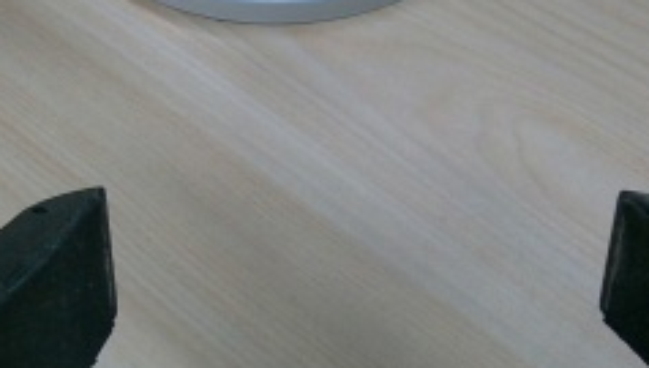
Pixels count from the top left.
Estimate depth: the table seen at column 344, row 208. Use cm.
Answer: I'd estimate 19.5 cm.
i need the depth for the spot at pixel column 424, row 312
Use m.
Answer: About 0.182 m from the camera.
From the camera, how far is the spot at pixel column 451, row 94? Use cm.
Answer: It's about 21.2 cm away.
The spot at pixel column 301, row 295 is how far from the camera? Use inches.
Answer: I'd estimate 7.2 in.
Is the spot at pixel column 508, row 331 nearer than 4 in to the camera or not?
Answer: No.
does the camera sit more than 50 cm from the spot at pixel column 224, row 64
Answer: No.
